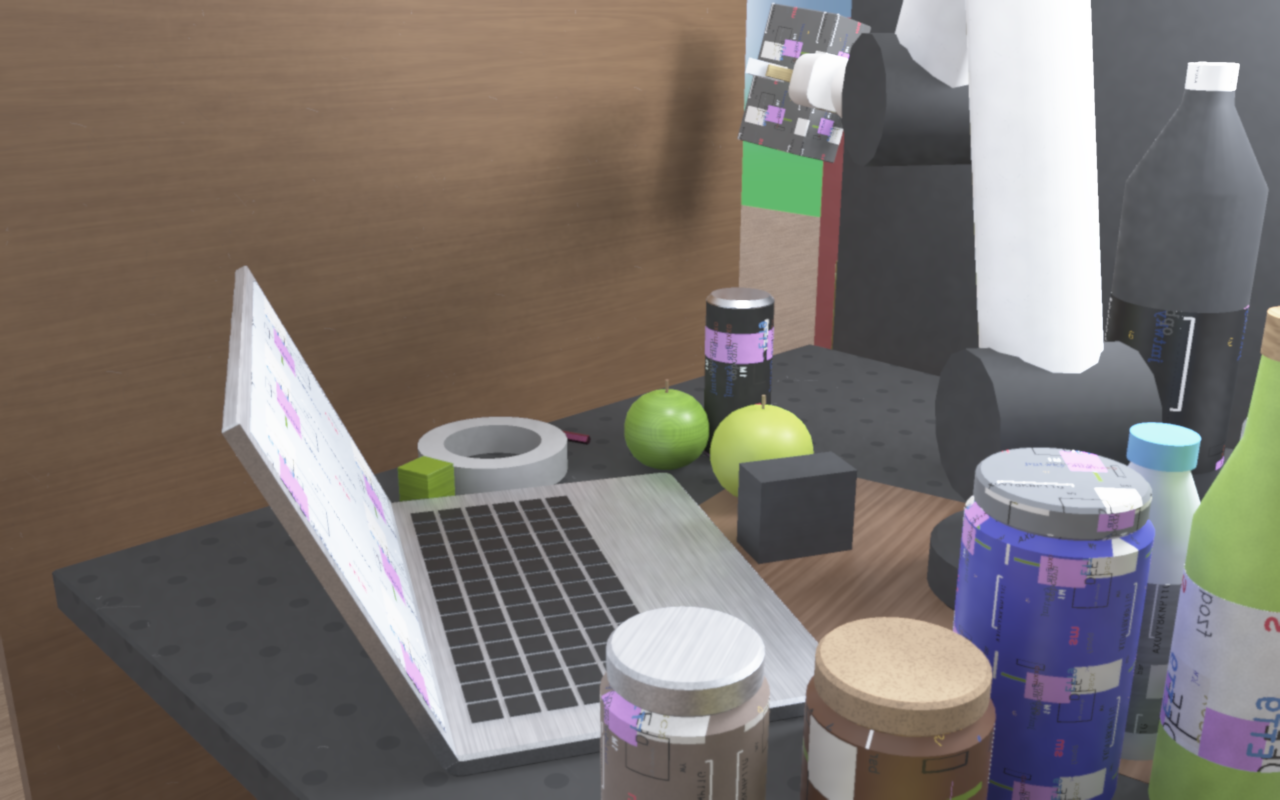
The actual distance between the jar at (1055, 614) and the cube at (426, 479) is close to 48.3 cm.
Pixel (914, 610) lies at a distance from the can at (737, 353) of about 26.7 cm.
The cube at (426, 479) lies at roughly 85.2 cm from the camera.
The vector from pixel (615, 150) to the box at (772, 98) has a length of 16.4 cm.
